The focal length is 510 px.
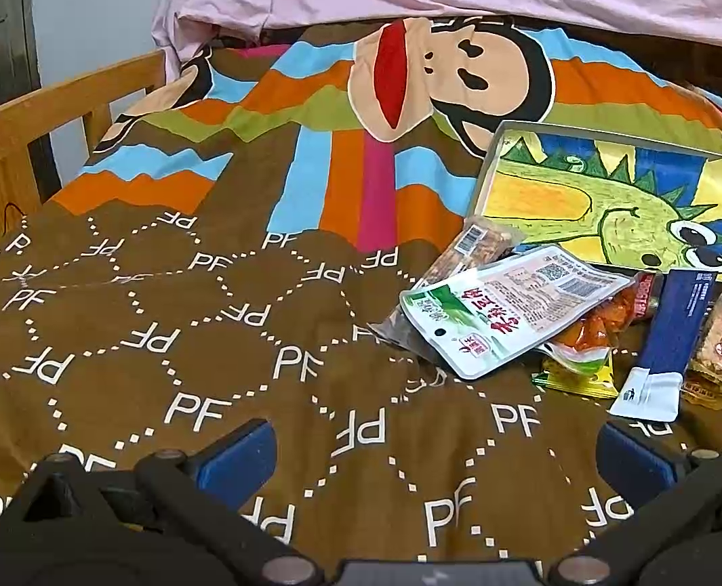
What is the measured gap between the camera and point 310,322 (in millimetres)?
348

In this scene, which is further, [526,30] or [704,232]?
[526,30]

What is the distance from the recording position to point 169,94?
0.68 metres

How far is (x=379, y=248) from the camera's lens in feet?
1.50

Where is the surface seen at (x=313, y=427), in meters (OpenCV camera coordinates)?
(-0.028, 0.077, 0.281)

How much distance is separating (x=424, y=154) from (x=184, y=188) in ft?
0.83

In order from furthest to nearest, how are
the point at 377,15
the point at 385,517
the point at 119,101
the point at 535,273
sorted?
the point at 377,15
the point at 119,101
the point at 535,273
the point at 385,517

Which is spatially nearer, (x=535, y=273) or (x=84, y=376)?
(x=84, y=376)

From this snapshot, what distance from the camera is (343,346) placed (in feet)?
1.10

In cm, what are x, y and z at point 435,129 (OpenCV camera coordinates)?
(8.3, -19.1, 56.1)

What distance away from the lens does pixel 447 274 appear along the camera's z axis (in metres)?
0.38

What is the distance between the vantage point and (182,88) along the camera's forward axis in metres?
0.70

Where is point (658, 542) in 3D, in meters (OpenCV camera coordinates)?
(0.042, 0.037, 0.057)

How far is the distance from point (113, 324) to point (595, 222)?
0.46m

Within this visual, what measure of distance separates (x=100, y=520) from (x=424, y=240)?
39.7cm

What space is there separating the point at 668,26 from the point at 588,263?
539 mm

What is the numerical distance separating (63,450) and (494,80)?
0.65 metres

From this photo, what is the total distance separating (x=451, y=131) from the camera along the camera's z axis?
59.7 cm

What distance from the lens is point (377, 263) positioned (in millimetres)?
438

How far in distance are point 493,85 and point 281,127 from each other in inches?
11.47

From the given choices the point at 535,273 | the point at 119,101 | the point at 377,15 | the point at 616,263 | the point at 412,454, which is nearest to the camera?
the point at 412,454

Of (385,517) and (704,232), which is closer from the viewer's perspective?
(385,517)

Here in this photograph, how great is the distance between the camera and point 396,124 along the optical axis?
0.58 m
